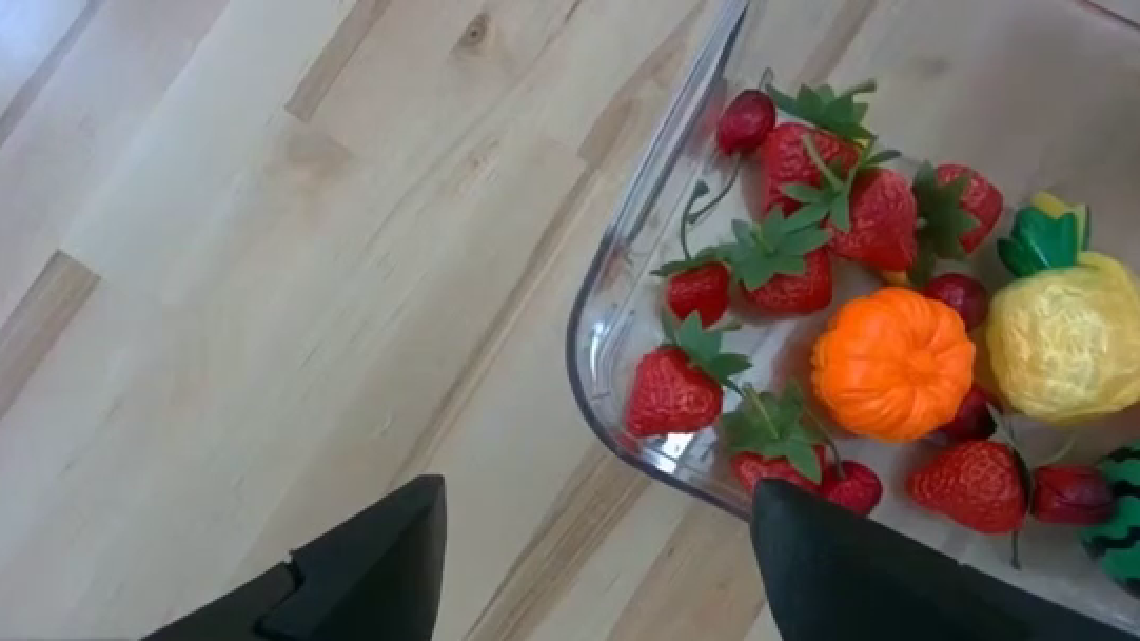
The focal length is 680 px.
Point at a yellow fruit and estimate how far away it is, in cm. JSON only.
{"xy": [1077, 334], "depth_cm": 21.3}
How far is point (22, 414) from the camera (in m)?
0.266
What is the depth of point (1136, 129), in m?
0.264
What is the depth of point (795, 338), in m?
0.257
